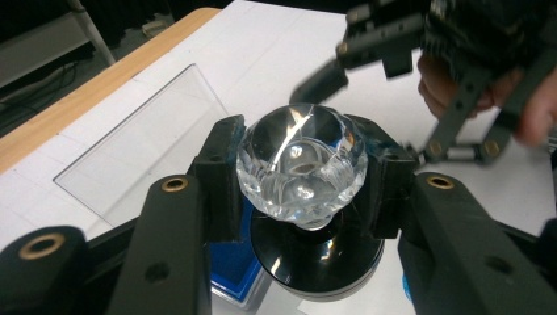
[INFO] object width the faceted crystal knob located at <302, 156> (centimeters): 4
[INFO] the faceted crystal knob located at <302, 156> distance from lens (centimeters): 9
